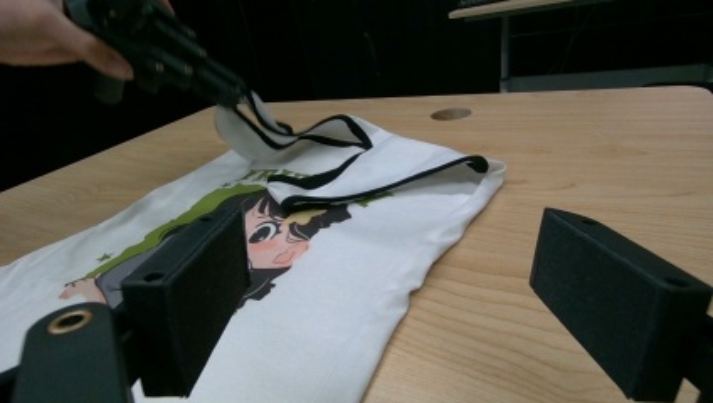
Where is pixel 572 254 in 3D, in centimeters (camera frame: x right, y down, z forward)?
(5.1, 1.3, 8.5)

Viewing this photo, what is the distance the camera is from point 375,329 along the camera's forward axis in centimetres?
18.0

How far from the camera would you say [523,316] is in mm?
175

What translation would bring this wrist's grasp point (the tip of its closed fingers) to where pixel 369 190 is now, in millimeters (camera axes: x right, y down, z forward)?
(2, -15, 199)

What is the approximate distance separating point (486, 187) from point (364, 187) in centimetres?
10.1

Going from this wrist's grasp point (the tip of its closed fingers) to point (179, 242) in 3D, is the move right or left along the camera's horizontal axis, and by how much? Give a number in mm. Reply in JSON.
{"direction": "left", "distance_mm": 47}

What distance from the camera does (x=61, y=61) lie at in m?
0.30

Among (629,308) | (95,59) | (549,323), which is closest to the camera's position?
(629,308)

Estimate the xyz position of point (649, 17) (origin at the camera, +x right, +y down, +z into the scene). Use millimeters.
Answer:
(1189, -743, 1468)

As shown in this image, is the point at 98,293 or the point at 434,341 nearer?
the point at 434,341

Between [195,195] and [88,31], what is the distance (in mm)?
159

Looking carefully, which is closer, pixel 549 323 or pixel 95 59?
pixel 549 323

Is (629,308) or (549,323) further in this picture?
(549,323)

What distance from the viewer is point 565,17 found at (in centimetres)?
164.0

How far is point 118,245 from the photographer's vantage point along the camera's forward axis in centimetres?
30.6

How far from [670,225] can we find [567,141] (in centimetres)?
13.8

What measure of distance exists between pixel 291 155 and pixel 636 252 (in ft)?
1.21

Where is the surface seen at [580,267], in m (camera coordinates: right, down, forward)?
(0.051, 0.015, 0.082)

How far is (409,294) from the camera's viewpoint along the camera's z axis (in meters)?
0.20

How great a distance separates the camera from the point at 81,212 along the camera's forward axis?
0.39 m

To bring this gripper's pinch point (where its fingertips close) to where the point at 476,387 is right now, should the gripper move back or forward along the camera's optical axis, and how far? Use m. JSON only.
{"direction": "forward", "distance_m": 0.036}

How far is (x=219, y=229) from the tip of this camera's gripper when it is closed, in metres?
0.05

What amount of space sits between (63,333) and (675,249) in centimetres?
25.5

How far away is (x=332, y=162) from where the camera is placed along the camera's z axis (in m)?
0.38

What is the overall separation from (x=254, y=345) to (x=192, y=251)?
0.13 m

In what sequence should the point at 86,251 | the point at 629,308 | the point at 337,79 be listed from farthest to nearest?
the point at 337,79 > the point at 86,251 > the point at 629,308

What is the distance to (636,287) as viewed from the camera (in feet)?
0.22
